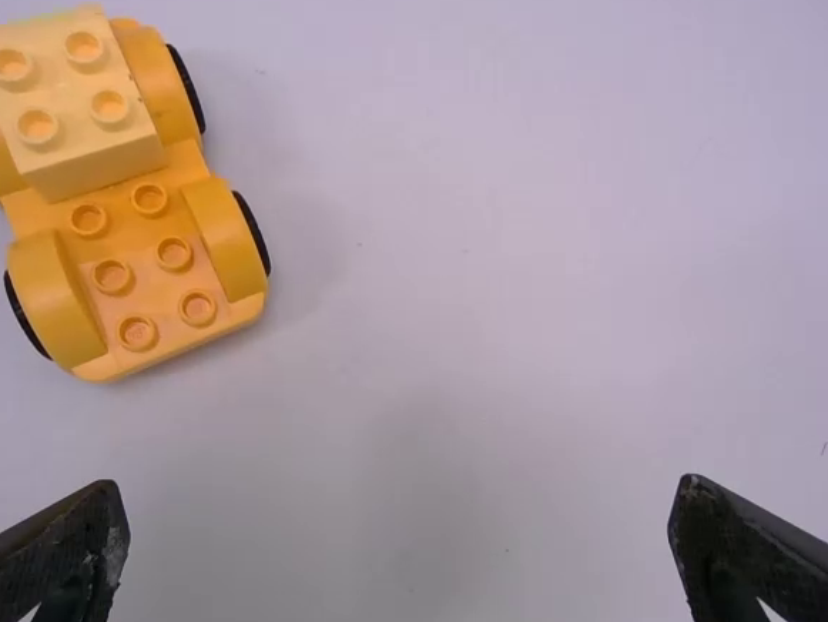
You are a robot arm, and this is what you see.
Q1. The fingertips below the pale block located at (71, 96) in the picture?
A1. Yes.

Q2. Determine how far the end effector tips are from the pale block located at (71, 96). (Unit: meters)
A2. About 0.120 m from the pale block located at (71, 96).

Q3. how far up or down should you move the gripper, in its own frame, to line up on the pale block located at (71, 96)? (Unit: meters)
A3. In gripper coordinates, the vertical correction needed to align with the pale block located at (71, 96) is 0.060 m up.

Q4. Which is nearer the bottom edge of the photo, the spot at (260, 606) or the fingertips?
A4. The spot at (260, 606) is nearer the bottom of the photo than the fingertips.

